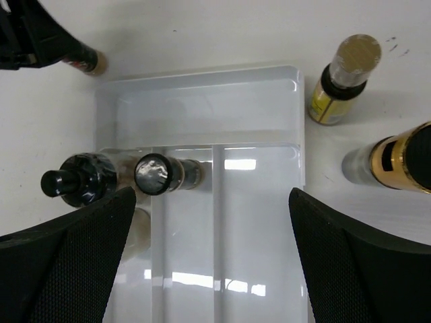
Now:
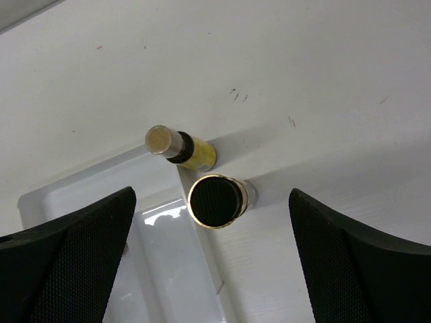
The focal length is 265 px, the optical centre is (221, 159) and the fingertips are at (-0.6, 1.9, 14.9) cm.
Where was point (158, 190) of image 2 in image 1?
[261, 129]
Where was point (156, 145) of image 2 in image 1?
[354, 60]
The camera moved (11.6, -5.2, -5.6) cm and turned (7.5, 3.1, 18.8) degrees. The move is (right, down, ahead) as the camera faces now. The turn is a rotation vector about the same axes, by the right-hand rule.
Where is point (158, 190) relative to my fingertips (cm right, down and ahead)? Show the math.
Match in image 1: (261, 129)
Lens distortion: small
Without the rotation = (261, 129) rotated by (-7.5, -3.1, -18.8) degrees = (240, 154)
Parallax in x = 240 − 158 = 82 px
Pixels from centre = 240 − 221 = 19 px
Depth = (focal length × move right − pixels from centre × move ahead) ÷ parallax = (265 × 11.6 − 19 × (-5.6)) ÷ 82 = (3074 − (-106.4)) ÷ 82 = 3180.4 ÷ 82 = 38.8 cm
Right of the camera = (x − centre x) × depth ÷ focal length = (158 − 221) × 38.8 ÷ 265 = -9.2 cm
Down from the camera = (y − centre y) × depth ÷ focal length = (190 − 159) × 38.8 ÷ 265 = 4.5 cm
From the fingertips = (right, down, depth) − fingertips = (-9.2, 4.5, 38.8) − (-0.6, 1.9, 14.9) = (-8.6, 2.6, 23.9) cm
Between the fingers? no
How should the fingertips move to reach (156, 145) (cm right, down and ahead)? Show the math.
Match in image 1: (354, 60)
Lens distortion: small
Without the rotation = (354, 60) rotated by (-7.5, -3.1, -18.8) degrees = (300, 67)
Parallax in x = 300 − 156 = 144 px
Pixels from centre = 300 − 221 = 79 px
Depth = (focal length × move right − pixels from centre × move ahead) ÷ parallax = (265 × 11.6 − 79 × (-5.6)) ÷ 144 = (3074 − (-442.4)) ÷ 144 = 3516.4 ÷ 144 = 24.4 cm
Right of the camera = (x − centre x) × depth ÷ focal length = (156 − 221) × 24.4 ÷ 265 = -6.0 cm
Down from the camera = (y − centre y) × depth ÷ focal length = (145 − 159) × 24.4 ÷ 265 = -1.3 cm
From the fingertips = (right, down, depth) − fingertips = (-6.0, -1.3, 24.4) − (-0.6, 1.9, 14.9) = (-5.4, -3.2, 9.5) cm
Between the fingers? no
